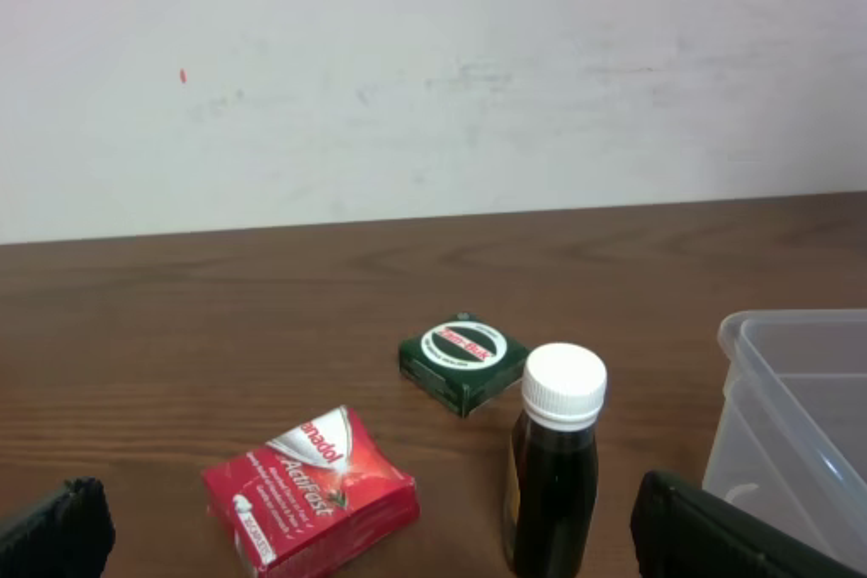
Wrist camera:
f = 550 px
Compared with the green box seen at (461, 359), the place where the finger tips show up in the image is lower.
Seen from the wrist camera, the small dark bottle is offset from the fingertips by 0.077 m to the right.
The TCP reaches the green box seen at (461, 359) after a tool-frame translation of 0.067 m to the right, 0.115 m down and 0.235 m forward.
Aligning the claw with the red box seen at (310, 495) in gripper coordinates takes 0.022 m to the left and 0.124 m down.
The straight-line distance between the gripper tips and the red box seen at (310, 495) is 0.178 m.
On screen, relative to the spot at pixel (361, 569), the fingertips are higher.
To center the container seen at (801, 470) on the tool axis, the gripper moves 0.170 m to the right and 0.076 m down.
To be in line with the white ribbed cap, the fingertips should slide 0.078 m to the right.
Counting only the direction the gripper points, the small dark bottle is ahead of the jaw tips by 0.095 m.
